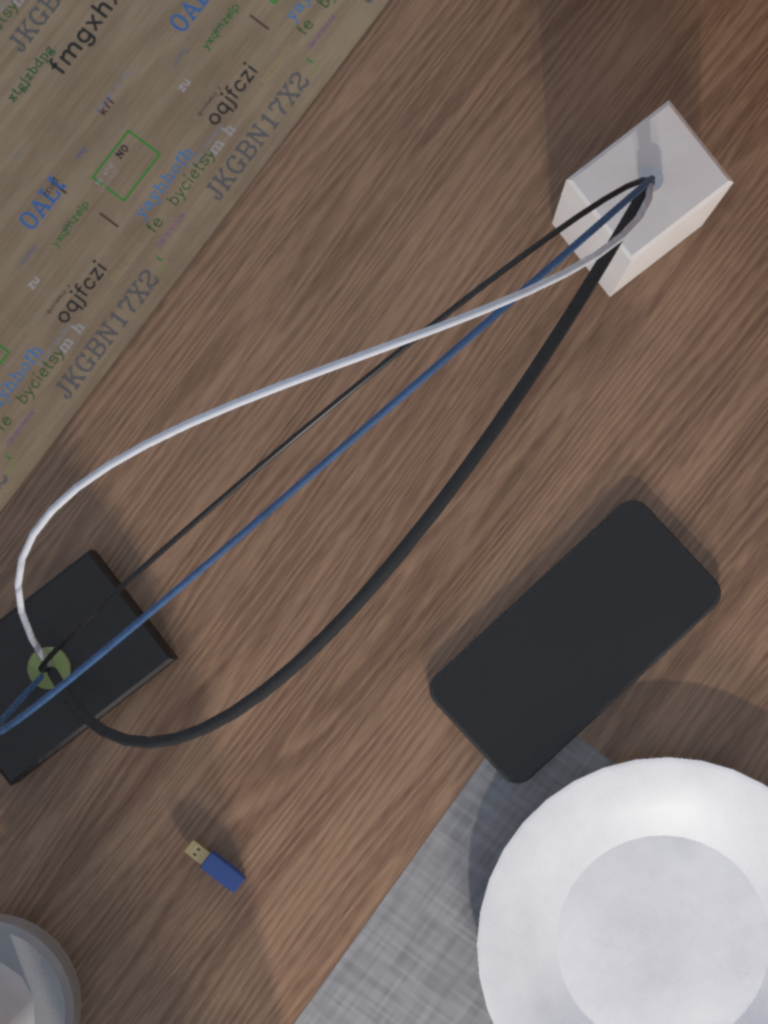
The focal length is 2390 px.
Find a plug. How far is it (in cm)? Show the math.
Location: (216, 866)
Opposite edges: (189, 844), (240, 884)
Size in pixels = √((240 − 189)² + (884 − 844)²) = 65 px
Physical size ≈ 3.6 cm
Distance = focal length × physical size ÷ size in pixels = 2390 × 3.6 ÷ 65 = 132.4 cm
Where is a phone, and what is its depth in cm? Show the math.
Location: (575, 641)
Opposite edges: (469, 739), (680, 543)
Size in pixels = √((680 − 469)² + (739 − 543)²) = 288 px
Physical size ≈ 15.8 cm
Distance = focal length × physical size ÷ size in pixels = 2390 × 15.8 ÷ 288 = 131.1 cm
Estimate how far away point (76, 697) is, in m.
1.293
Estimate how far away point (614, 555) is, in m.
1.308
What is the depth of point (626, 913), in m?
1.305
